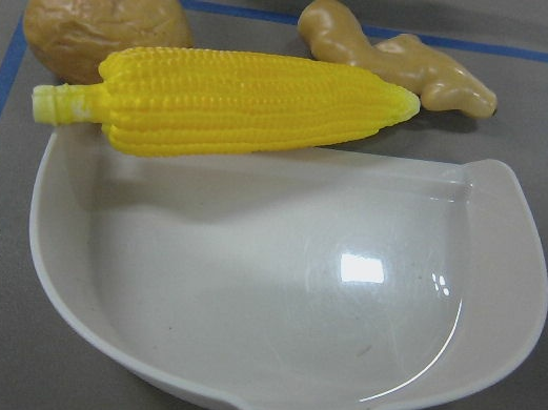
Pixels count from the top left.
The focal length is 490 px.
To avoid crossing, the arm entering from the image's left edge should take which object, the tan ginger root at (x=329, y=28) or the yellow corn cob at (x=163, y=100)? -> the yellow corn cob
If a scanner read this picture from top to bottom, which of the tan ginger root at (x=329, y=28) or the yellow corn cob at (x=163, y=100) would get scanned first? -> the tan ginger root
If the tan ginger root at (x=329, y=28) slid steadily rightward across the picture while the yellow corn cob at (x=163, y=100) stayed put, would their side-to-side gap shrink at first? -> no
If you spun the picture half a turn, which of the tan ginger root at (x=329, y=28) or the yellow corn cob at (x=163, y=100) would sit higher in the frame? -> the yellow corn cob
